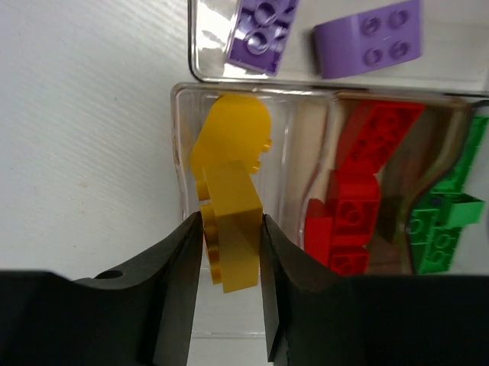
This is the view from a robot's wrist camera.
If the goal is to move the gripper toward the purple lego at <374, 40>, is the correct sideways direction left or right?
right
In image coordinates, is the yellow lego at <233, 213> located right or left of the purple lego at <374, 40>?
left
